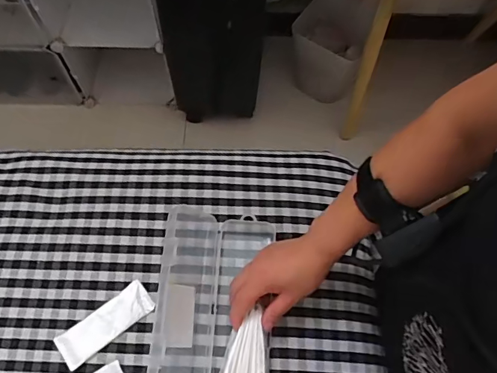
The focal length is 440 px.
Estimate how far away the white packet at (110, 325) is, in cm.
55.4
